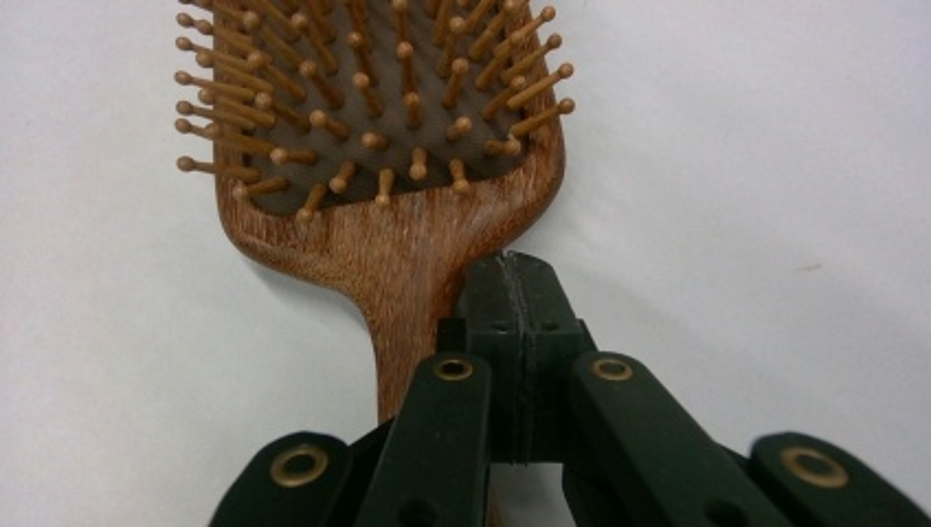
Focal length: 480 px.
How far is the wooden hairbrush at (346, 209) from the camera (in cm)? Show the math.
Actual size: about 6.4 cm
Opposite edges: (220, 209), (543, 209)
Size in the image = 543 - 220 = 323 px
Distance = focal length * actual size / size in the image = 480 * 6.4 / 323 = 9.5 cm
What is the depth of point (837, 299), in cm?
11.2
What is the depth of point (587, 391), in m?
0.06
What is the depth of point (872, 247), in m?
0.12
